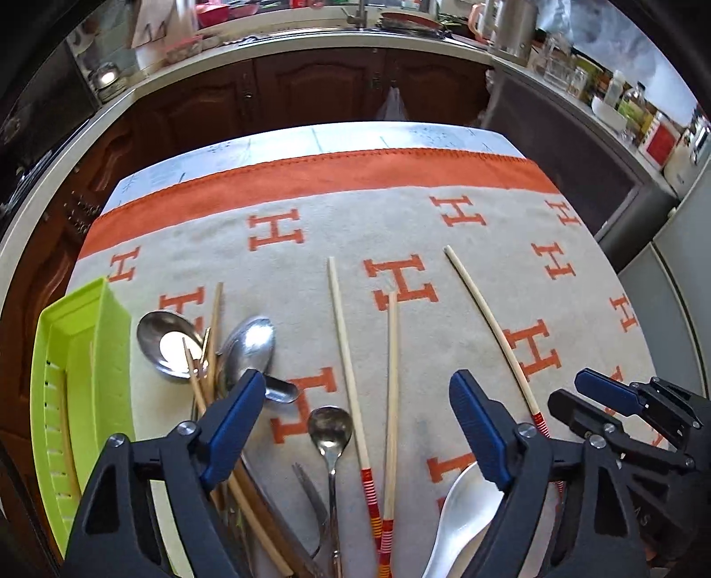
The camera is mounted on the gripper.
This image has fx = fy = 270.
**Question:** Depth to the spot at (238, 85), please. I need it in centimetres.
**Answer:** approximately 51.7 centimetres

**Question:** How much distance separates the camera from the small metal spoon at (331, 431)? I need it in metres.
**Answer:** approximately 0.145 metres

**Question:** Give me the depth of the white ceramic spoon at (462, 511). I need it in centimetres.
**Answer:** approximately 12.2 centimetres

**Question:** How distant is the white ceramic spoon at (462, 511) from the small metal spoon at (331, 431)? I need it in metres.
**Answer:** approximately 0.100 metres

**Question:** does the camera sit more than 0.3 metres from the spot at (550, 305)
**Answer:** no

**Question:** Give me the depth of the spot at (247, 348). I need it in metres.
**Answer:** approximately 0.169 metres

